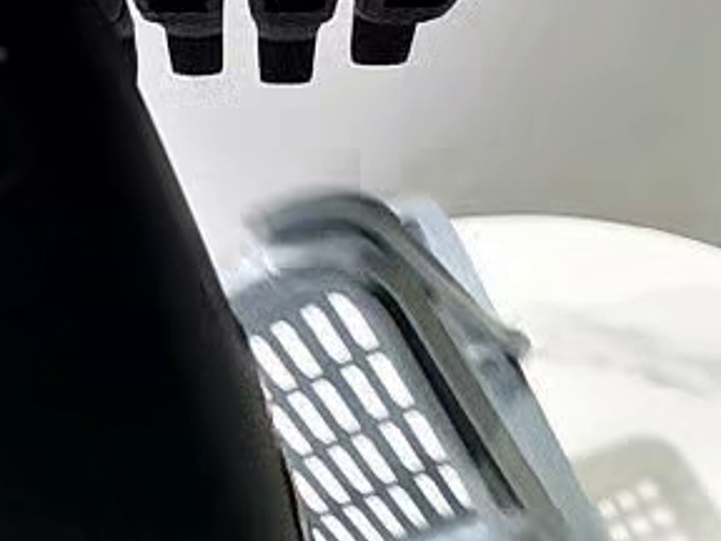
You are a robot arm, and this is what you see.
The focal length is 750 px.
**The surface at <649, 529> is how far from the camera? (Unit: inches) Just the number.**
16.0

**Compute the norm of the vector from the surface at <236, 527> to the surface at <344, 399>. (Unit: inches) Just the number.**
12.7

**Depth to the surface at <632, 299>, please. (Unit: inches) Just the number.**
20.4

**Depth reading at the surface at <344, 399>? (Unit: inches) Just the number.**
15.3

